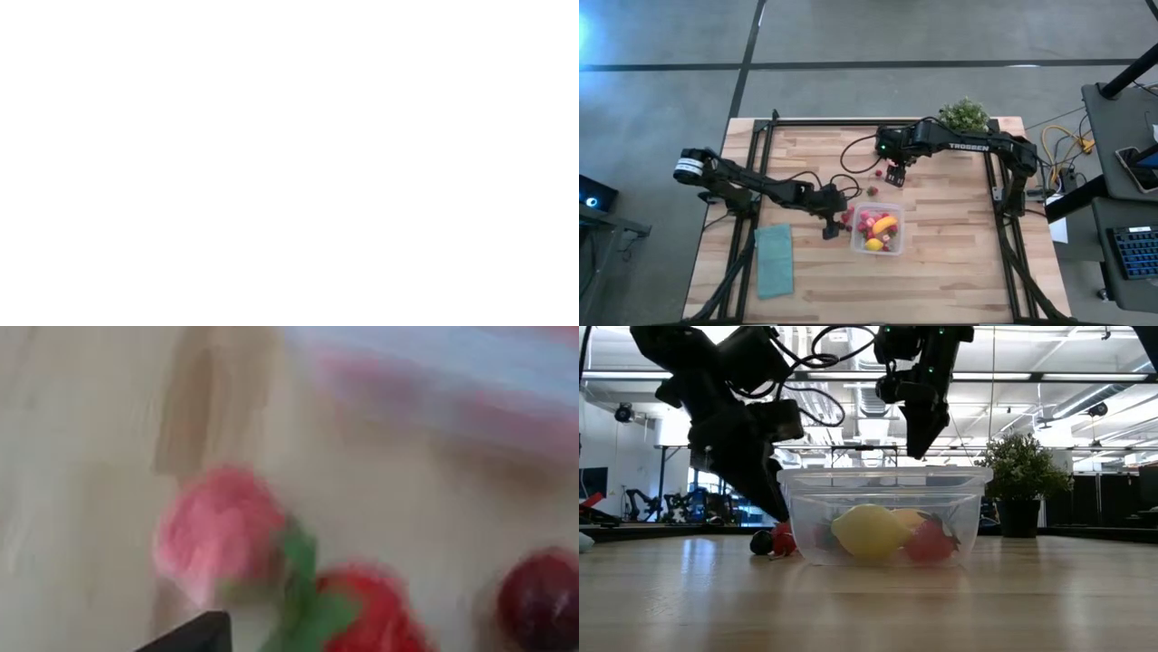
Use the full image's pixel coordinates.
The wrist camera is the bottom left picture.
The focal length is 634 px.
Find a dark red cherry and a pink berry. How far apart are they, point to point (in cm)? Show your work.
Dark red cherry: pixel (546, 600), depth ≈ 13.0 cm
Pink berry: pixel (225, 534), depth ≈ 12.5 cm
Gap across the image ≈ 6.7 cm
Depth gap = 13.0 - 12.5 = 0.5 cm
Distance = √(gap across the image² + depth gap²) = √(6.7² + 0.5²) = 6.7 cm
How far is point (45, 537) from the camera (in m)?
0.137
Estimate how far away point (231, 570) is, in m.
0.124
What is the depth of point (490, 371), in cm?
8.8
